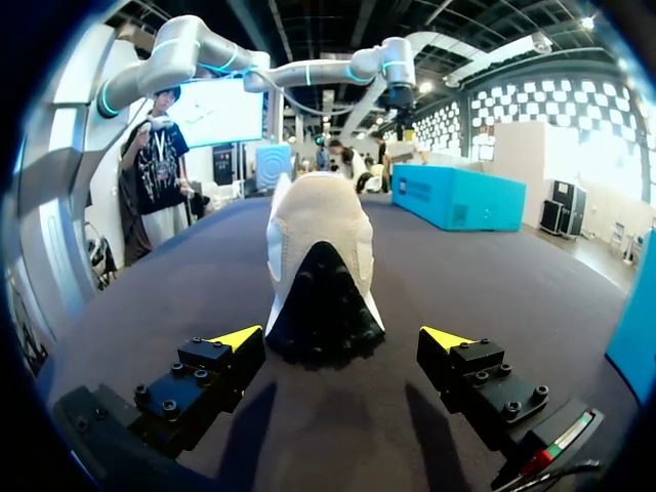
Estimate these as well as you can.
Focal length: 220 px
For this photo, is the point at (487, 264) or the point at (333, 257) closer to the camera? The point at (333, 257) is closer to the camera.
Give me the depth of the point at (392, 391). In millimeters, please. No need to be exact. I'd say 116 mm.
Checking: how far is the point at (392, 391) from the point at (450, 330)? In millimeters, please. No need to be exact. Just about 82 mm.
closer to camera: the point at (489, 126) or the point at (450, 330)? It's the point at (450, 330).
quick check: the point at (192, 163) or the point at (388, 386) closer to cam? Looks like the point at (388, 386).
